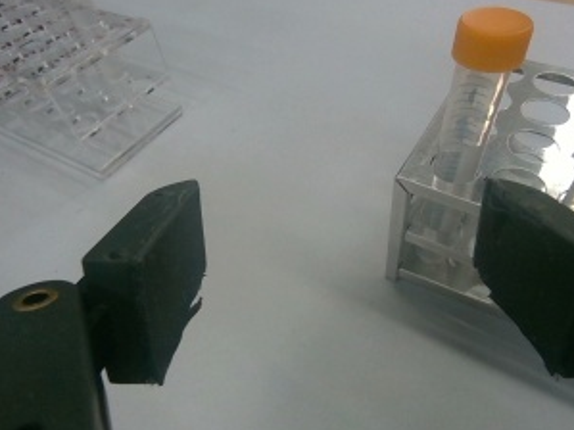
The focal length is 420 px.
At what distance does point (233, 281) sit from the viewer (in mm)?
221

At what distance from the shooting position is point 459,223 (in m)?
0.15

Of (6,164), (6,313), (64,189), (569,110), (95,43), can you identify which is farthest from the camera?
(6,164)

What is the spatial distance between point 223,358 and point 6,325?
0.14 meters

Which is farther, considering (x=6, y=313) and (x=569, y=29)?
(x=569, y=29)

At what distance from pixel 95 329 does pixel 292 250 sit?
6.45 inches

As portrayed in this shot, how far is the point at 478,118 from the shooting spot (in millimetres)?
132

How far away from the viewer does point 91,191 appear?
277 millimetres

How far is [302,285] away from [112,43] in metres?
0.18

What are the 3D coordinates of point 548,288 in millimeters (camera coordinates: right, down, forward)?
(49, 14, 75)

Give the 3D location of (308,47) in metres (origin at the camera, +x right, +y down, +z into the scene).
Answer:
(0.019, -0.147, 0.363)

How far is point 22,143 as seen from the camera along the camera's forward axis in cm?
31.8

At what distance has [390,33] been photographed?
0.36 m

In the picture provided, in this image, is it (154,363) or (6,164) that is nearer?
(154,363)

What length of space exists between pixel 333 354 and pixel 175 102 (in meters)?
0.23

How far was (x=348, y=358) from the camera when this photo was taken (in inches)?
7.42

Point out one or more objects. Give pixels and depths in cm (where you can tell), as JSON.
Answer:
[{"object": "metal rack", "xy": [442, 221], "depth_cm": 16.0}, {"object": "clear rack", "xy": [48, 66]}]

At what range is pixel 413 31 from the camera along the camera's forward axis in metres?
0.36
